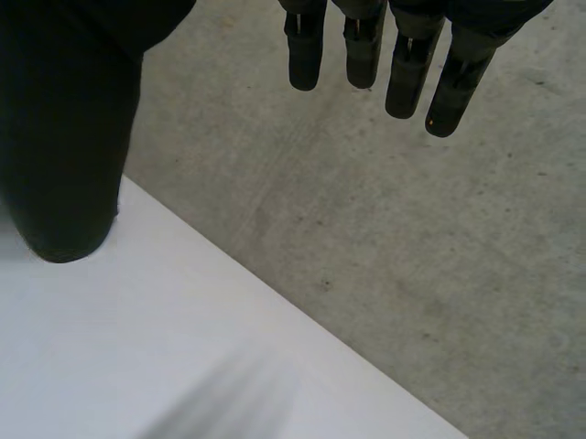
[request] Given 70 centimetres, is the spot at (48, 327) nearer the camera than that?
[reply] Yes.
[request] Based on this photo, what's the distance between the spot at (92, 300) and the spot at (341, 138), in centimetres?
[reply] 48.7 centimetres.
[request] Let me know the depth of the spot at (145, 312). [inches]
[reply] 17.7 inches.
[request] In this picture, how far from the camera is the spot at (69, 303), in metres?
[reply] 0.394 metres.
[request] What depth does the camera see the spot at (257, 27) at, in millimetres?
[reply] 721 millimetres.
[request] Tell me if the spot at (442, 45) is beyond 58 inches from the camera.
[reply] No.
